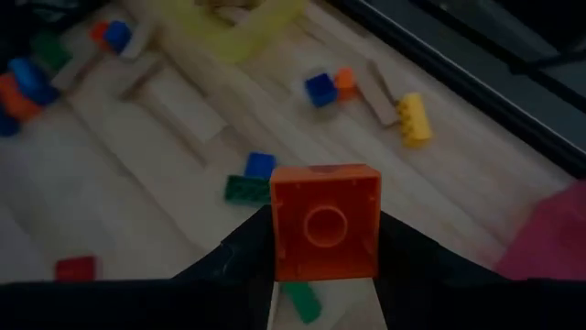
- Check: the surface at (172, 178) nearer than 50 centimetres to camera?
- Yes.
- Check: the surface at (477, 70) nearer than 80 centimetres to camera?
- No.
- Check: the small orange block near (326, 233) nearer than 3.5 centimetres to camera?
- No.
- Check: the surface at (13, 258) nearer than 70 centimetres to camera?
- Yes.
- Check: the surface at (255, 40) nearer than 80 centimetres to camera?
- Yes.
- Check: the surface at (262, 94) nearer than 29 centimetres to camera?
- No.
